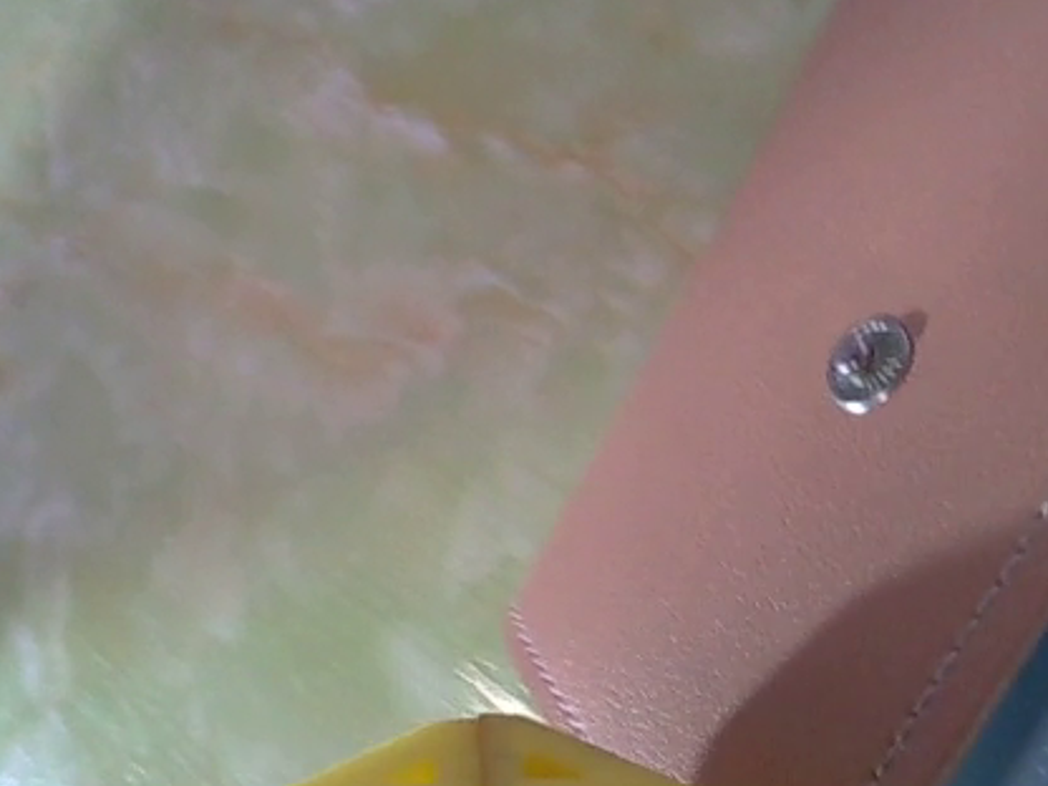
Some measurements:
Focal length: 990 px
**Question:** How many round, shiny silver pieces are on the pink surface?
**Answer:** Just one

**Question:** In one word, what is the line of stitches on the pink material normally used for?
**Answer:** Joining

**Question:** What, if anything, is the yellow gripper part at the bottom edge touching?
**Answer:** Can't tell for sure; it overlaps the pink material's edge in view

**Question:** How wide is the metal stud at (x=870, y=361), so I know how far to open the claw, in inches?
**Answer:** 0.4 inches

